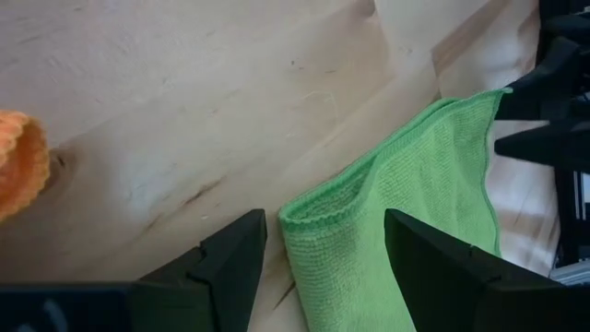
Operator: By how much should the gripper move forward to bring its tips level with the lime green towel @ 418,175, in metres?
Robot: Something like 0.07 metres.
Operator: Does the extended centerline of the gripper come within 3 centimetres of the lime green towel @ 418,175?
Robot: No.
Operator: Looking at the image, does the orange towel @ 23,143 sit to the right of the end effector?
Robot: No.
